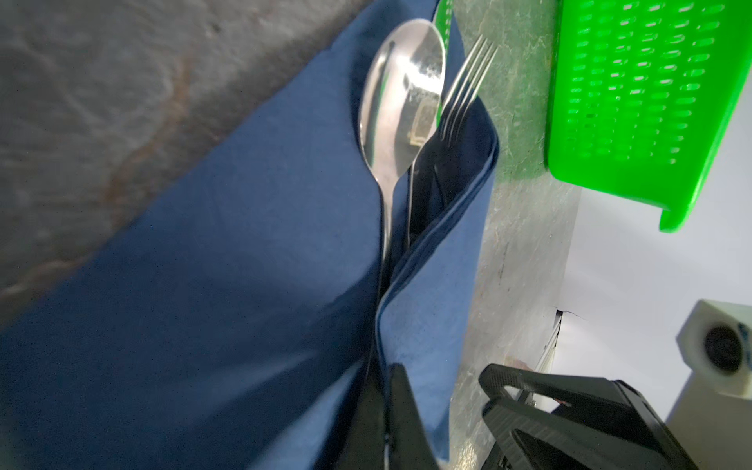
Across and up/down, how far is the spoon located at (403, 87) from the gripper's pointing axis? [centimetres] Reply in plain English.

The alignment correction needed for the spoon located at (403, 87) in the gripper frame is 0.8 cm to the right and 8.8 cm up.

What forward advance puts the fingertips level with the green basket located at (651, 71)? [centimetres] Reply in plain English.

Counting only the direction the gripper points, the green basket located at (651, 71) is ahead of the jaw tips by 13.4 cm.

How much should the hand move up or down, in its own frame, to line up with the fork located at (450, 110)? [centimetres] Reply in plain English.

The up/down move of the end effector in its own frame that lines it up with the fork located at (450, 110) is 8.0 cm up.

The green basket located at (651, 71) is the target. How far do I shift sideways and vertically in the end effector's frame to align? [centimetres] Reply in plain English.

To line the gripper up with the green basket located at (651, 71) in its own frame, it should move 18.0 cm to the right and 9.8 cm up.

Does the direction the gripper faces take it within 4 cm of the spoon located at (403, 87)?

No

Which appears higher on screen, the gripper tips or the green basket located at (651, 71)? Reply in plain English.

The green basket located at (651, 71) is higher in the shot.

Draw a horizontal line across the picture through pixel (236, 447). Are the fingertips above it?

Yes.

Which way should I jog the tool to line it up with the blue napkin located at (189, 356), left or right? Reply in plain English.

To line up with the blue napkin located at (189, 356), the gripper must shift left.

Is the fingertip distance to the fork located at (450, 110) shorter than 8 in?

Yes

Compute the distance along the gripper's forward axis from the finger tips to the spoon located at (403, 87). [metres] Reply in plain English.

Depth-wise, along the approach, the spoon located at (403, 87) lies in front of the fingers by 0.028 m.

